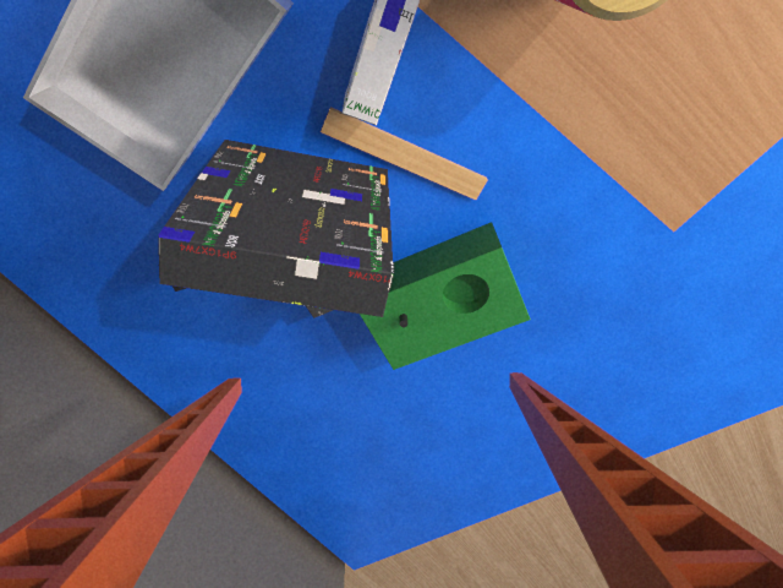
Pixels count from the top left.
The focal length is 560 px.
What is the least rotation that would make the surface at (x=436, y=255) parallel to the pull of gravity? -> ~0°
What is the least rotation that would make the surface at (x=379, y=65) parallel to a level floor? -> ~0°
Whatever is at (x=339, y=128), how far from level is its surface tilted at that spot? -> ~0°
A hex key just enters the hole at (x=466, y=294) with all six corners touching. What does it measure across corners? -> ~3.7cm
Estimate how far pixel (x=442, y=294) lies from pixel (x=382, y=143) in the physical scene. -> ~12.2cm
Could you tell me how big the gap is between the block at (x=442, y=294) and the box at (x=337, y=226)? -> ~5.2cm
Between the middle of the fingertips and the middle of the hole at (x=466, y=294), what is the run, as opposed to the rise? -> ~14.0cm
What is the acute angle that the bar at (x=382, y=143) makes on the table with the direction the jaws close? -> ~26°
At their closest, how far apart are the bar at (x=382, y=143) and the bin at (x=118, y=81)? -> ~5.8cm
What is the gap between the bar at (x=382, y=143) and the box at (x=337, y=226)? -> ~0.7cm
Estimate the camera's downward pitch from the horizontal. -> ~57°
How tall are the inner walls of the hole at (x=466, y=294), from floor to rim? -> ~1.5cm
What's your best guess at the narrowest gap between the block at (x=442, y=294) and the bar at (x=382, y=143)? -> ~2.6cm
